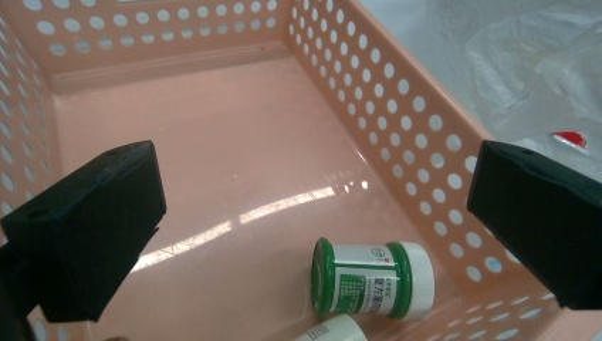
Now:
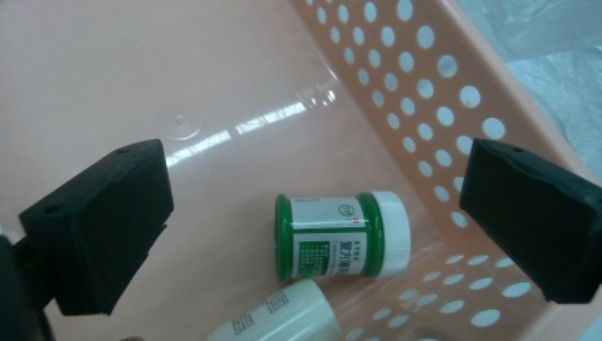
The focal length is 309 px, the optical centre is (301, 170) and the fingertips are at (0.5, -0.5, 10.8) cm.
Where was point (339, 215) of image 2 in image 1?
[372, 256]
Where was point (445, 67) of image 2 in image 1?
[451, 143]
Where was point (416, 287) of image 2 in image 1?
[442, 332]
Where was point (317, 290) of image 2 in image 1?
[354, 323]
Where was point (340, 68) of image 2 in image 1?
[365, 149]
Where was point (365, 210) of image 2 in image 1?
[394, 256]
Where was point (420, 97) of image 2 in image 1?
[433, 166]
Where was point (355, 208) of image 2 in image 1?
[386, 251]
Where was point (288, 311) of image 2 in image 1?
[329, 338]
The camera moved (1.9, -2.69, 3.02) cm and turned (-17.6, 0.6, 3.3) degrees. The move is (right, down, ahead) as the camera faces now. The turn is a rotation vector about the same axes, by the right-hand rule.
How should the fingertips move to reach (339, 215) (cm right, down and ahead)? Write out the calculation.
In image 1: (372, 256)
Lens distortion: small
With the camera's turn undone = (372, 256) rotated by (17.6, -0.6, -3.3) degrees = (368, 155)
Disparity in y = 155 - 215 = -60 px
Pixels from centre = 155 - 170 = -15 px
Depth = (focal length · move down - pixels from centre · move ahead) / disparity = (309 · (-2.69) - (-15) · 3.02) / (-60) = (-831.21 - (-45.3)) / (-60) = -785.91 / (-60) = 13.1 cm
Right of the camera = (x - centre x) · depth / focal length = (339 - 301) · 13.1 / 309 = 1.6 cm
Down from the camera = (y - centre y) · depth / focal length = (215 - 170) · 13.1 / 309 = 1.9 cm
From the fingertips = (right, down, depth) - fingertips = (1.6, 1.9, 13.1) - (0.5, -0.5, 10.8) = (1.1, 2.4, 2.3) cm
Between the fingers? no
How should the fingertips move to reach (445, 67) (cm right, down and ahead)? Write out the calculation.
In image 1: (451, 143)
Lens distortion: small
With the camera's turn undone = (451, 143) rotated by (17.6, -0.6, -3.3) degrees = (454, 32)
Disparity in y = 32 - 67 = -35 px
Pixels from centre = 32 - 170 = -138 px
Depth = (focal length · move down - pixels from centre · move ahead) / disparity = (309 · (-2.69) - (-138) · 3.02) / (-35) = (-831.21 - (-416.76)) / (-35) = -414.45 / (-35) = 11.8 cm
Right of the camera = (x - centre x) · depth / focal length = (445 - 301) · 11.8 / 309 = 5.5 cm
Down from the camera = (y - centre y) · depth / focal length = (67 - 170) · 11.8 / 309 = -3.9 cm
From the fingertips = (right, down, depth) - fingertips = (5.5, -3.9, 11.8) - (0.5, -0.5, 10.8) = (5.0, -3.4, 1.0) cm
Between the fingers? no
